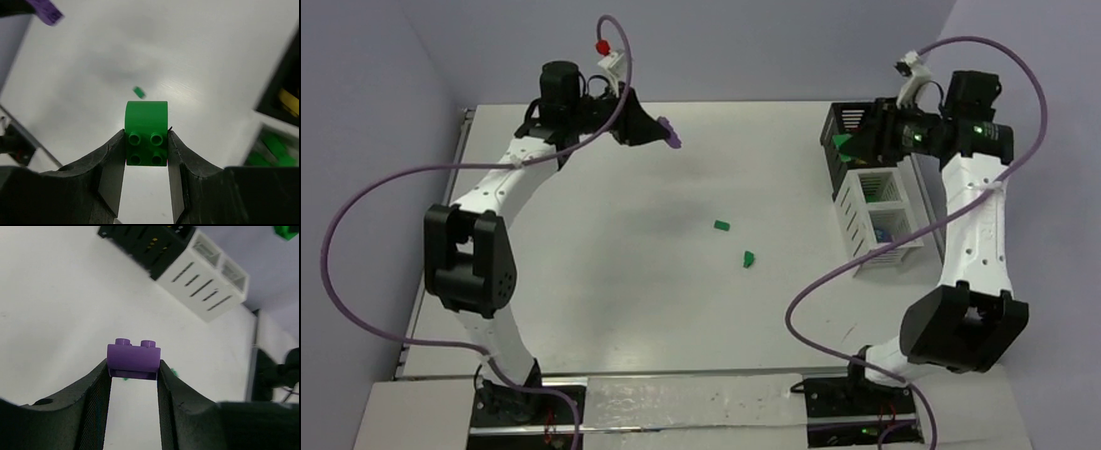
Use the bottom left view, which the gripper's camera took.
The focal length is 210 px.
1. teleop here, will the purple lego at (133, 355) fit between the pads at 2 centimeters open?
no
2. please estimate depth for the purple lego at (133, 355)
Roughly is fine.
approximately 13 centimeters
